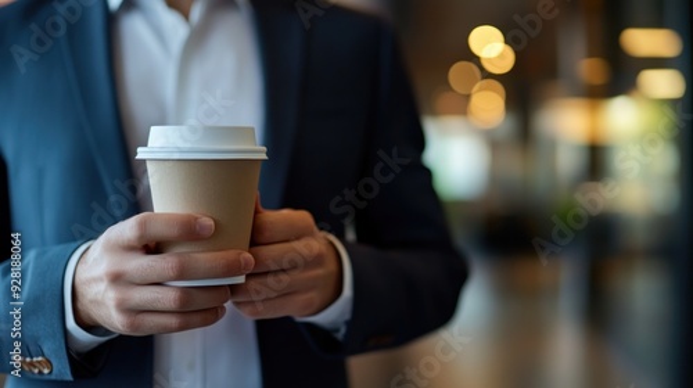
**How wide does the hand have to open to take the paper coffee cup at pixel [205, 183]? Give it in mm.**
approximately 84 millimetres

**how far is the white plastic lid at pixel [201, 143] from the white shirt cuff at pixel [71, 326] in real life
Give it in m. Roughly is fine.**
approximately 0.21 metres

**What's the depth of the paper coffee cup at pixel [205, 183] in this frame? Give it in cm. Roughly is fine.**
approximately 85 centimetres

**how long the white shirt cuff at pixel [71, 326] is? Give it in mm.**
approximately 78 millimetres

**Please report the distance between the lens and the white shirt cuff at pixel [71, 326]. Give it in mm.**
approximately 955 millimetres

